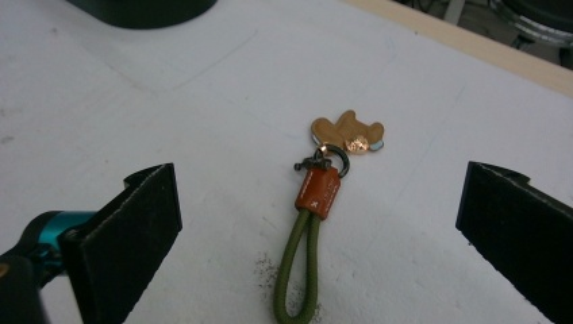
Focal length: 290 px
[request] Tell me the distance between the keychain at 318,223 and point 439,258. [millimeters] Number only.
[reply] 79
[request] Can you tell me which is farther away, point 160,141 or point 439,258?
[reply] point 160,141
[request] What margin of depth does point 330,215 have over point 404,305 (millimeters)? Number only.
[reply] 29
[request] Which is closer: the keychain at 318,223, point 142,49?
[reply] keychain at 318,223
[request] What's farther from the viewpoint: point 120,278 or point 207,43?
[reply] point 207,43
[request] Distance between point 207,43 and point 404,305 please
[millimeters] Number only.
[reply] 280
[request] Point 160,141 from point 330,215, distance (millimeters)? Number only.
[reply] 141
